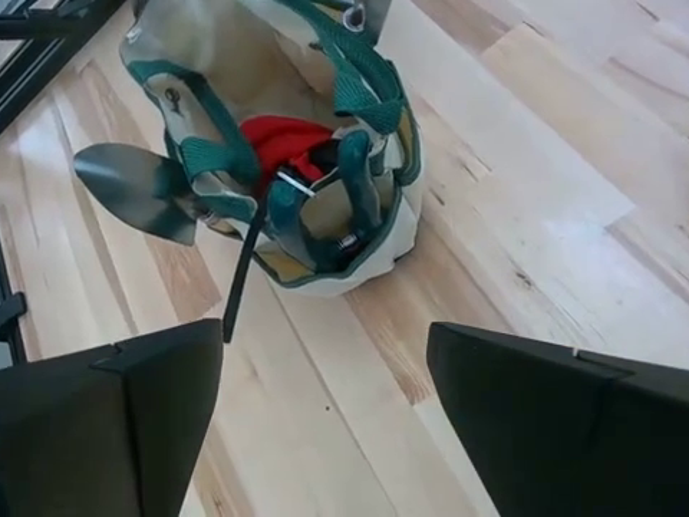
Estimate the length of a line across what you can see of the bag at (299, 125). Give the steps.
Actual size ≈ 11.2 cm
Edges: (181, 174), (400, 84)
Size in pixels = √((400 − 181)² + (174 − 84)²) = 237 px
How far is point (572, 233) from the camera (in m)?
0.278
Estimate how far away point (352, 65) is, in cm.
20.7
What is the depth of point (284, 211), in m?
0.175
